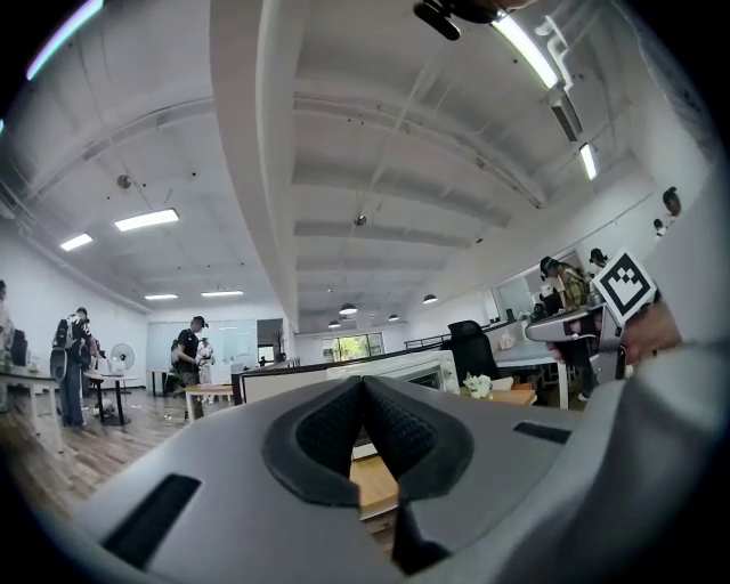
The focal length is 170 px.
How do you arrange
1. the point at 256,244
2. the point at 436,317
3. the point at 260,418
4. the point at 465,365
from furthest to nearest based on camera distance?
1. the point at 436,317
2. the point at 256,244
3. the point at 465,365
4. the point at 260,418

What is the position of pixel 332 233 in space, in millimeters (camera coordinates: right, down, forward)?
(-626, -1318, 3628)

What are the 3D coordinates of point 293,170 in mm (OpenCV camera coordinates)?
(-1000, -1828, 2145)

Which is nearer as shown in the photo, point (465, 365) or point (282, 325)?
point (465, 365)

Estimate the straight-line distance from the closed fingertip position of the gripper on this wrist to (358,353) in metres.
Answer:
5.93

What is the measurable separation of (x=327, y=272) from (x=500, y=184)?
4754mm

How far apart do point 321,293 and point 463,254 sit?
507.7cm

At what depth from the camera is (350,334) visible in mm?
5942

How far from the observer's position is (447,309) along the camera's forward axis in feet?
18.32

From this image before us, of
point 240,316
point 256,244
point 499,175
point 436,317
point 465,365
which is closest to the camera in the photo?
point 465,365

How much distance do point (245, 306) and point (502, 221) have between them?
7995 millimetres

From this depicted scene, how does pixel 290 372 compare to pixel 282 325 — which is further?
pixel 282 325

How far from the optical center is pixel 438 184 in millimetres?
2733

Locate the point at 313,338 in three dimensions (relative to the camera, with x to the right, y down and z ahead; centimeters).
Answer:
(-165.1, 155.5, 570.7)

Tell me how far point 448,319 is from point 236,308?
681.9cm

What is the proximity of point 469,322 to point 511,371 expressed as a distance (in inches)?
21.55

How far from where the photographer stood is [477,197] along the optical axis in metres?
3.06

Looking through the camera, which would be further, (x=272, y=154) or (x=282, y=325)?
(x=282, y=325)

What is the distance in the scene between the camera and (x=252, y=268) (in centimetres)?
428.6

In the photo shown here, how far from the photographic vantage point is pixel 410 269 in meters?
5.47

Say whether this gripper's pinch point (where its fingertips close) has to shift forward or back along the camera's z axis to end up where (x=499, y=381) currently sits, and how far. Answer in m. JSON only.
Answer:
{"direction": "forward", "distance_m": 0.870}

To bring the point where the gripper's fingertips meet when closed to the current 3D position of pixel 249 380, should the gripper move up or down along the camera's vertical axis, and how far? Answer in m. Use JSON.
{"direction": "down", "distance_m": 0.456}

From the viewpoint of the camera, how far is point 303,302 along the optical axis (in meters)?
5.84

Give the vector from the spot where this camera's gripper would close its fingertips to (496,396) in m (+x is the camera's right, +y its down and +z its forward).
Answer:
(0.587, 0.400, 0.461)

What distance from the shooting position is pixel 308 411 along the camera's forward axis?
0.07 m

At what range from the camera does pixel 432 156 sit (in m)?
2.15

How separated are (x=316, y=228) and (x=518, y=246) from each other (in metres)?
5.55
